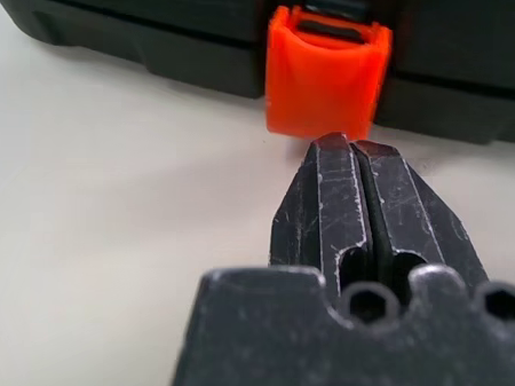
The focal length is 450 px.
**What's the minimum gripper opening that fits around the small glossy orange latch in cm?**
2.7 centimetres.

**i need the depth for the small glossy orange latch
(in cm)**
9.9 centimetres.

